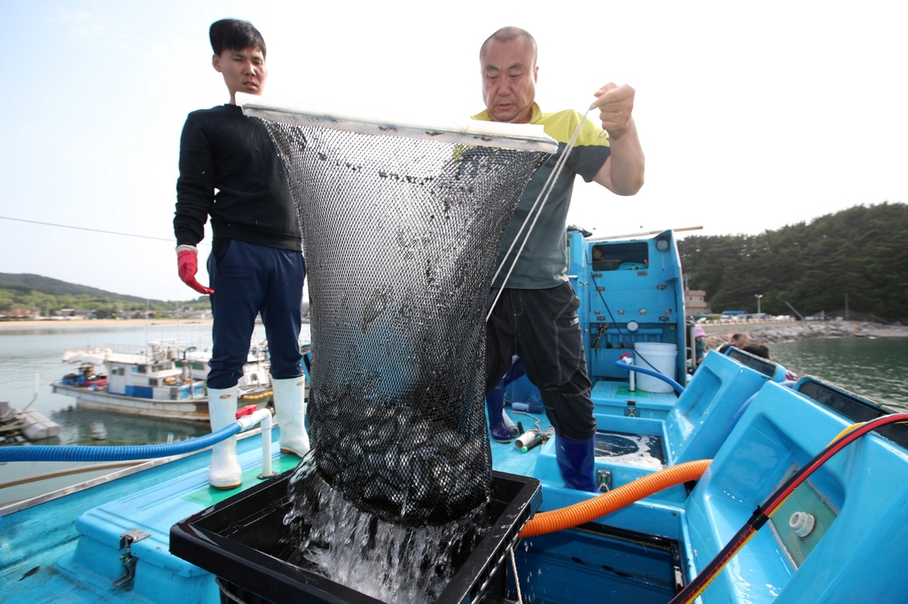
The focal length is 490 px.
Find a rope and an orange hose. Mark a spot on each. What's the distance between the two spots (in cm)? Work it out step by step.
Rope: at (536, 215), depth: about 126.7 cm
Orange hose: at (614, 499), depth: about 126.5 cm
Difference in the image plane: about 76.8 cm
Depth difference = 126.7 - 126.5 = 0.2 cm
Straight-line distance = sqrt(difference in the image plane^2 + depth difference^2) = sqrt(76.8^2 + 0.2^2) = 76.8 cm
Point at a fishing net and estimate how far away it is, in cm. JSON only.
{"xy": [401, 299], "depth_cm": 98.6}
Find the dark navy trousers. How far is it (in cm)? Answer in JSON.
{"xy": [544, 353], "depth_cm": 141.4}
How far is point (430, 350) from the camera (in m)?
1.028
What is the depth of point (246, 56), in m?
1.598
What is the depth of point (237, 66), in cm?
159.5
